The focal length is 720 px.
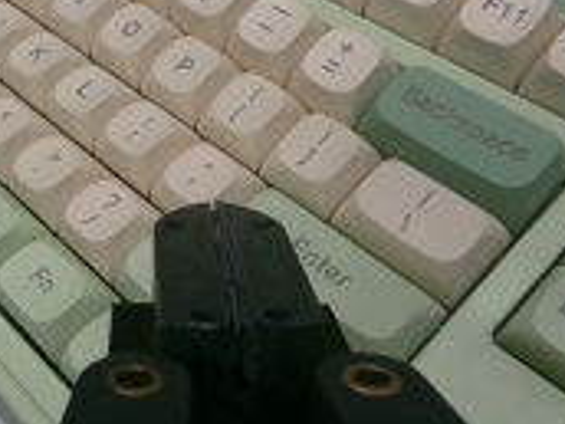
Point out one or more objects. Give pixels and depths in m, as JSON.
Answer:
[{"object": "Enter key", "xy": [336, 274], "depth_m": 0.130}, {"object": "Backspace key", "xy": [461, 146], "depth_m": 0.139}]

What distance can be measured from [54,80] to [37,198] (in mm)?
33

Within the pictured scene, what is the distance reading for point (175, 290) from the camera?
3.12 inches

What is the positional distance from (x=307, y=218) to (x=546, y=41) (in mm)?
60

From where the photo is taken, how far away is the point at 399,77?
14.8cm

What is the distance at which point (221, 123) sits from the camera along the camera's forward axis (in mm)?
151

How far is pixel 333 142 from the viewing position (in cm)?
14.5

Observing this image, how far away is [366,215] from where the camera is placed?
136 mm

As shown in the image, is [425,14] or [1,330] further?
[425,14]

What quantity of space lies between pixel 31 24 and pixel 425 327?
12.0 centimetres

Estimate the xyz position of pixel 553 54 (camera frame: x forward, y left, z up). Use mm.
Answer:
(145, -50, 30)

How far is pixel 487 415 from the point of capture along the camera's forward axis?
4.80 inches

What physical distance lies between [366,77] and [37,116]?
0.241 feet

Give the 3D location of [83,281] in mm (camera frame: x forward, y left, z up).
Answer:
(135, 39, -13)

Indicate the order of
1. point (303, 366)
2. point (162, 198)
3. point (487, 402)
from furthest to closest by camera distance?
point (162, 198) > point (487, 402) > point (303, 366)

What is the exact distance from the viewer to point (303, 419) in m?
0.074

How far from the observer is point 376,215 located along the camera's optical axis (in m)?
0.136

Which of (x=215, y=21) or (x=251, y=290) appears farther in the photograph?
(x=215, y=21)
